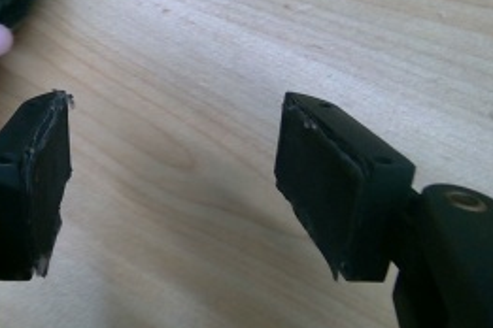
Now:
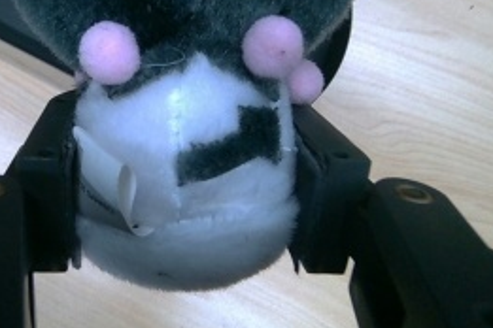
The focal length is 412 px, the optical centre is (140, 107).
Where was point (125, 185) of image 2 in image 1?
moved
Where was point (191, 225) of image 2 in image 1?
moved
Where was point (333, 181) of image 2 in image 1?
moved
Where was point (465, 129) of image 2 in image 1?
out of view
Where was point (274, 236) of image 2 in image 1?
moved
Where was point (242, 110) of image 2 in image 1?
moved
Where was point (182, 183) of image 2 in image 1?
moved
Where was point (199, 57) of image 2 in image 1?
moved
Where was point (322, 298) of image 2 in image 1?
out of view
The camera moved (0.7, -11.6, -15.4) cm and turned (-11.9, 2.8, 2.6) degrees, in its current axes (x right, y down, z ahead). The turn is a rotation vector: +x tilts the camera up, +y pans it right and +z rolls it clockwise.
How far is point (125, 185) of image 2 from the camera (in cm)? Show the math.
In image 1: it moved, so can't triangulate
Depth ~ 7.3 cm
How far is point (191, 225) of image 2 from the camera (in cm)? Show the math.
In image 1: it moved, so can't triangulate
Depth ~ 7.1 cm
